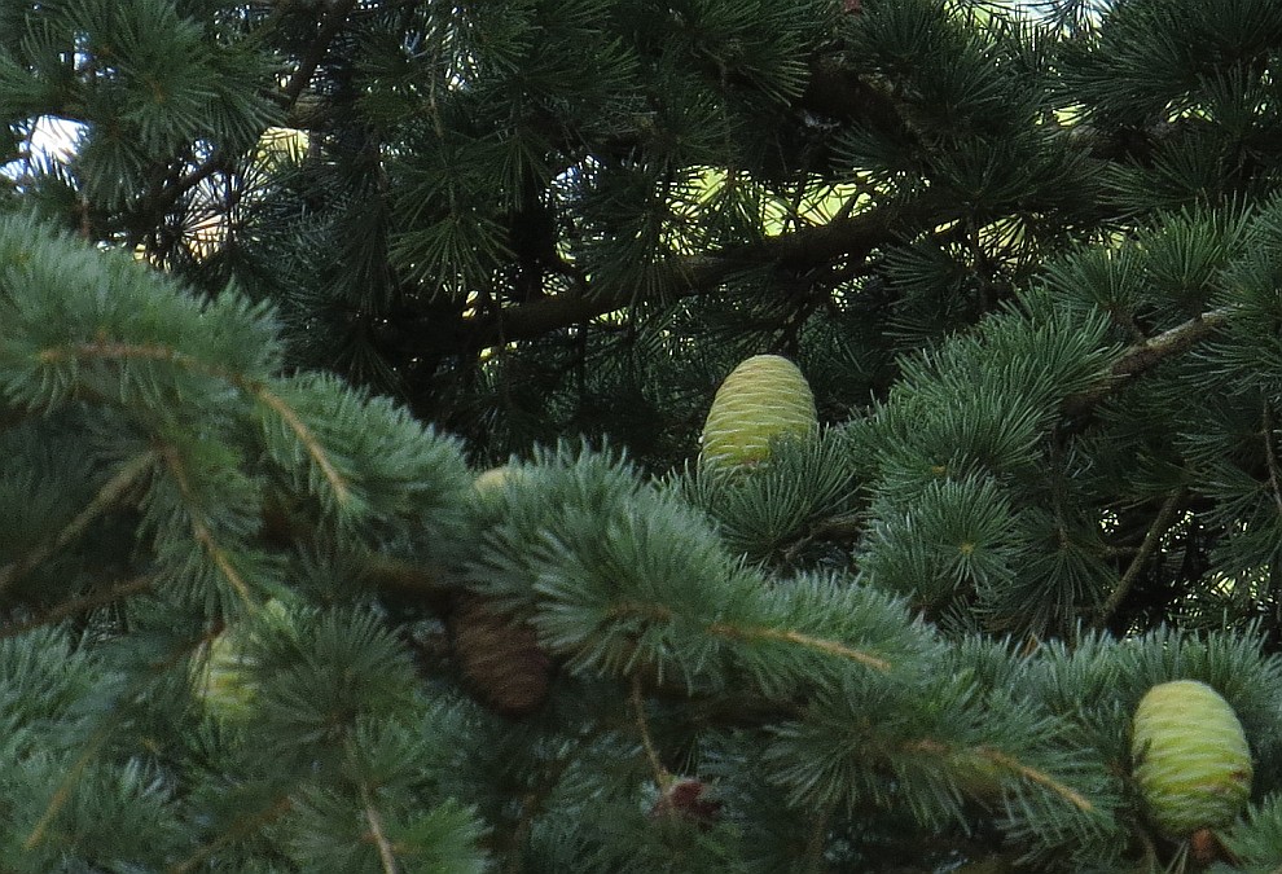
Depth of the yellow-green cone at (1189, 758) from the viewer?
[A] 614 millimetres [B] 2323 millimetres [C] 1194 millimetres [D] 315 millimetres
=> [C] 1194 millimetres
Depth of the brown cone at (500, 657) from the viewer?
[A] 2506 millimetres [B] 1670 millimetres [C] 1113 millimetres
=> [C] 1113 millimetres
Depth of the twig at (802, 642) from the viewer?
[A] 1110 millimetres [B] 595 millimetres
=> [A] 1110 millimetres
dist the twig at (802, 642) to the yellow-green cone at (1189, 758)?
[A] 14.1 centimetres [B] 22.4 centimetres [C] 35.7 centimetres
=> [B] 22.4 centimetres
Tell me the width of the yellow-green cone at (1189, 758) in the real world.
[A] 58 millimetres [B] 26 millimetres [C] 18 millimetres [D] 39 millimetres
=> [A] 58 millimetres
